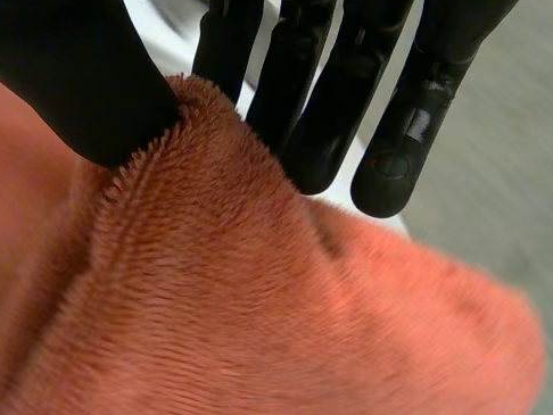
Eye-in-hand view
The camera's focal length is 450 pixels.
Taking point x=161, y=54 as the reference, how far behind it is point x=454, y=202 in depth?
a. 10.0 inches b. 2.2 inches c. 4.7 inches

a

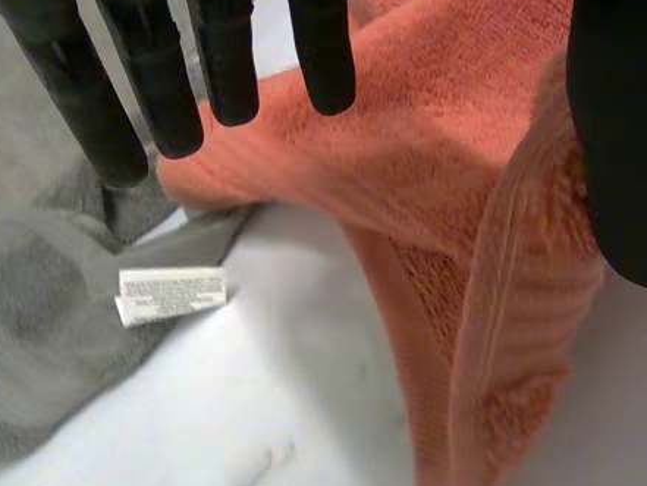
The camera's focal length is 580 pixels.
Taking point x=43, y=356 as the reference, how far behind it is point x=74, y=226 in depth?
a. 2.2 inches b. 3.3 inches

a

